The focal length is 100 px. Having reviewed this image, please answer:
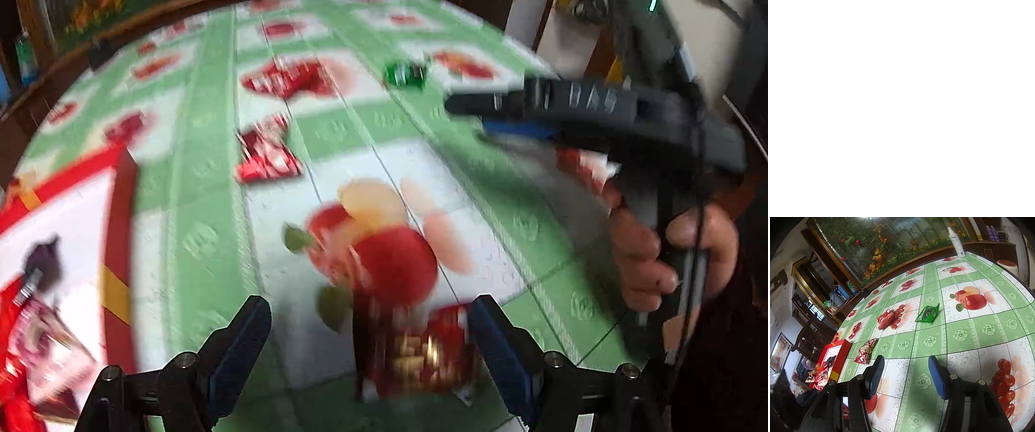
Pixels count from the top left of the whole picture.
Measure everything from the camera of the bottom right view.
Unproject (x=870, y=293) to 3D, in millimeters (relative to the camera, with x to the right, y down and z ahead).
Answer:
(-261, -283, 696)

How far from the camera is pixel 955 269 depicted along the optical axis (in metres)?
0.290

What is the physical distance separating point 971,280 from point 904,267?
3.616 ft

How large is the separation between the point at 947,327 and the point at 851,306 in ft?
5.531

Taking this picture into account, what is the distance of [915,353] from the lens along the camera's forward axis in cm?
16.6

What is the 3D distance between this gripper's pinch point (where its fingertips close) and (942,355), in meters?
0.054

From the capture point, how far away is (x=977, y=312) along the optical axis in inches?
5.72

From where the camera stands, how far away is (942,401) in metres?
0.096

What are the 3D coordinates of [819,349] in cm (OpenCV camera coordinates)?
(-75.2, 16.2, 65.5)

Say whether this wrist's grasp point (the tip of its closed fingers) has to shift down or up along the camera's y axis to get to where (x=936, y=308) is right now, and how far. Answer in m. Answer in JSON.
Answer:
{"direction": "up", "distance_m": 0.079}

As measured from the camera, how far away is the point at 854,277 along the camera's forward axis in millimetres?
1306

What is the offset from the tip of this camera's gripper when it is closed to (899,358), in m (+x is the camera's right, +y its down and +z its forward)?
(-0.010, 0.012, 0.046)

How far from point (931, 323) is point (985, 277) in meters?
0.213

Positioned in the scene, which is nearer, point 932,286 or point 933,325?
point 933,325

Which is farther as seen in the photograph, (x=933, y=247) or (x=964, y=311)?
(x=933, y=247)

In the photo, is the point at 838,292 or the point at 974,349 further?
the point at 838,292

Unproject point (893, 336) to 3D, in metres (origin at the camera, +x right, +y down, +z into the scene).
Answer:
(-0.025, 0.012, 0.223)

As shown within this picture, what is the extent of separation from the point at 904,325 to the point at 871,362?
0.110 m

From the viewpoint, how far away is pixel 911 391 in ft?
0.414

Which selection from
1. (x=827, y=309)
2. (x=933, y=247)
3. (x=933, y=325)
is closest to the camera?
(x=933, y=325)

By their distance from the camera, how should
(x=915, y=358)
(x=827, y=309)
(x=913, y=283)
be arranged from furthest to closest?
(x=827, y=309) > (x=913, y=283) > (x=915, y=358)

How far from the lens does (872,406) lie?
13.2 cm

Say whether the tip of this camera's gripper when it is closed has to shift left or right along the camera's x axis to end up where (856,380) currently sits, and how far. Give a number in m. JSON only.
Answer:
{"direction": "left", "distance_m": 0.041}

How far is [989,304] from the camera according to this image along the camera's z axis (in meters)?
0.139

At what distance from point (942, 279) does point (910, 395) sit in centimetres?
32.7

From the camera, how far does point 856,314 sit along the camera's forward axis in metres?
0.523

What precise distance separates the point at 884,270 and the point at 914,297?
3.920 feet
